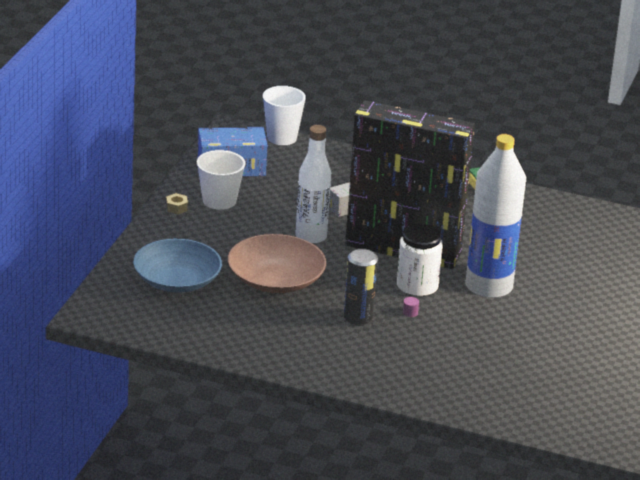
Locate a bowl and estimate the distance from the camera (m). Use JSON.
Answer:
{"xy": [277, 262], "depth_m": 4.599}

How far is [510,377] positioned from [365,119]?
55.6cm

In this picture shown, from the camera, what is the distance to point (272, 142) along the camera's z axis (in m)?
4.98

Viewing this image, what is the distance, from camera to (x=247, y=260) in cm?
458.1

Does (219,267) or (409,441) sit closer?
(219,267)

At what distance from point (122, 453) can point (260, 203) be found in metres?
0.88

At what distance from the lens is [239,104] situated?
22.161 feet

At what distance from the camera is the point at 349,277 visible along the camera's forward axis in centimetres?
440.1

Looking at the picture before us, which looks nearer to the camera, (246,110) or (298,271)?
(298,271)

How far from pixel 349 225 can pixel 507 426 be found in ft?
2.01

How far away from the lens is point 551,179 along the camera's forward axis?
6.51 meters

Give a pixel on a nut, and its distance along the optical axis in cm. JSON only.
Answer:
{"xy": [176, 203], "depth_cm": 472.7}

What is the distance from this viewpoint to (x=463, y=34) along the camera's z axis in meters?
7.19

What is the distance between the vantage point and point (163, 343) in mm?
4363

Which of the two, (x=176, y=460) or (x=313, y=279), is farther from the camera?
(x=176, y=460)

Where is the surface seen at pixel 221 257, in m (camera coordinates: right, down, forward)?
(-0.184, 0.033, 4.612)

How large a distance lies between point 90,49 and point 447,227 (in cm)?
80.8

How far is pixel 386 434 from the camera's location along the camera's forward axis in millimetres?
5514

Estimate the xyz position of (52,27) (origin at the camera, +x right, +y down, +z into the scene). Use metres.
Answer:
(-0.500, -0.398, 4.626)
